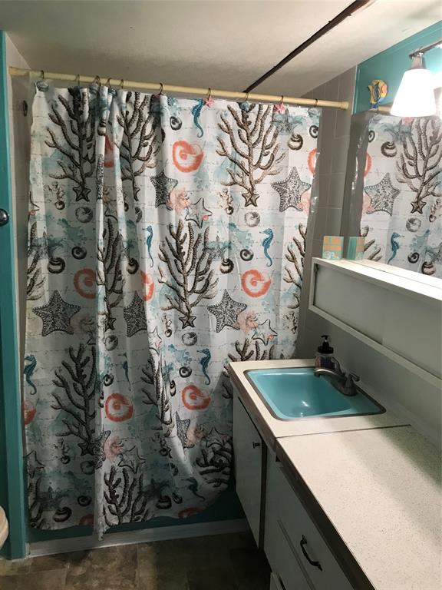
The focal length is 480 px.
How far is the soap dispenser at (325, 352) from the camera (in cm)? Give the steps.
Endpoints: (326, 334), (323, 368)
Actual size ≈ 15.2 cm
Size in the image = √((326 - 323)² + (368 - 334)²) = 34 px
Distance from the camera = focal length · actual size / size in the image = 480 · 15.2 / 34 = 214.6 cm
